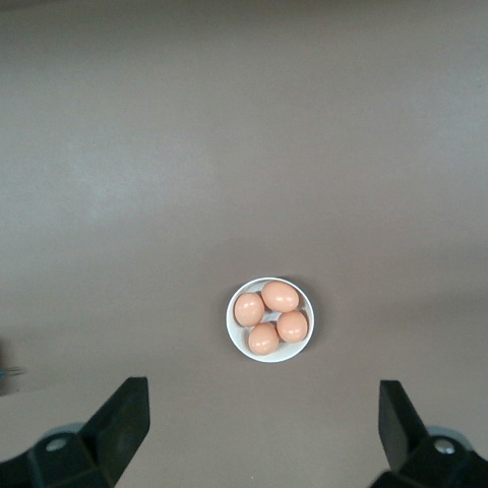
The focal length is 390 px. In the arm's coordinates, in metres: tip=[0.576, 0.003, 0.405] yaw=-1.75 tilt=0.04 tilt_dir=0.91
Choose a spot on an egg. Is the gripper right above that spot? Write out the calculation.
Egg: at (281, 297)
Going straight down, the gripper lands at: (292, 259)
Gap right in the image ≈ -0.015 m
Gap up in the image ≈ -0.045 m
Image right, in the arm's axes = (cos(yaw), sin(yaw)) = (cos(-1.75), sin(-1.75)) = (-0.178, -0.984)
Image up, in the arm's axes = (-sin(yaw), cos(yaw)) = (0.984, -0.178)
Move = gap right × image right + gap up × image up = -0.015 × (-0.178, -0.984) + (-0.045) × (0.984, -0.178) = (-0.042, 0.023) m
New position = tip + move = (0.576, 0.003) + (-0.042, 0.023) = (0.534, 0.026) m
Distance to move = √((-0.042)² + 0.023²) = 0.048 m
Lined up (within 0.02 m)? 0.048 ≥ 0.02, so no
